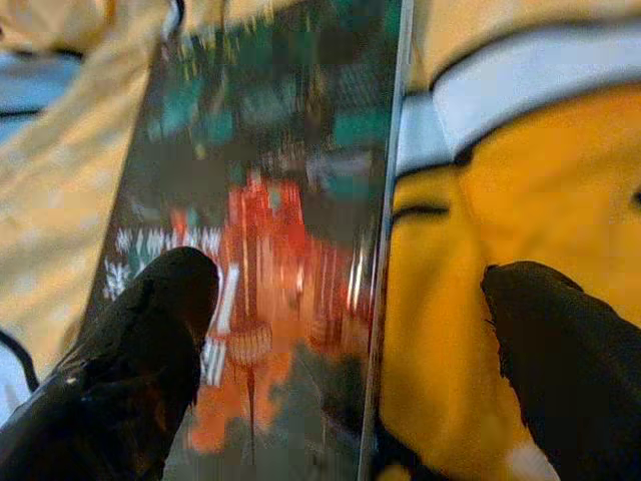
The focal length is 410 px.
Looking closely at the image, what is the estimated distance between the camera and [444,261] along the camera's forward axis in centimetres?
11.5

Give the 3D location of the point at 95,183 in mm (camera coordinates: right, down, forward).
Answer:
(-113, -28, 206)

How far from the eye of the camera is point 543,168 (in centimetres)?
10.8

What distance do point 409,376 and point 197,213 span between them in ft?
0.335

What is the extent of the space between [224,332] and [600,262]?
11.2 centimetres

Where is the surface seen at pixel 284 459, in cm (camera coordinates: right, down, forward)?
(-1.0, 6.3, 11.7)

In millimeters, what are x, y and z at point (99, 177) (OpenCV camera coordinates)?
(-112, -31, 207)

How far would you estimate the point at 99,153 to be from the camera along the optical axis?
21.3 cm

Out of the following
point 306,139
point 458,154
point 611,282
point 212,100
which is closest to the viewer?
point 611,282

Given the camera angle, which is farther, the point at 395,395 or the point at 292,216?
the point at 292,216

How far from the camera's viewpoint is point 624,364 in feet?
0.205

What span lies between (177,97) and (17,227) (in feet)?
0.382

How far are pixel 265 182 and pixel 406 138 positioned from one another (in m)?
0.053

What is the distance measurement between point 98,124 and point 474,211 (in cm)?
20.1

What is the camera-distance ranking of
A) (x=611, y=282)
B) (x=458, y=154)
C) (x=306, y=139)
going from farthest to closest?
(x=306, y=139) > (x=458, y=154) > (x=611, y=282)

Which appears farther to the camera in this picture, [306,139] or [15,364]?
[15,364]

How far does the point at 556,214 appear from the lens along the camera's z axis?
106mm

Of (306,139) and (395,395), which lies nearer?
(395,395)

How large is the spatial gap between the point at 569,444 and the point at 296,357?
0.242ft

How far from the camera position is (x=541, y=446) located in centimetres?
7.8

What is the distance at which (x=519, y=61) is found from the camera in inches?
4.43

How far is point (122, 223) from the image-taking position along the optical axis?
18.6cm

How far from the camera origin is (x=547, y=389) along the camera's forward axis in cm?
7.7
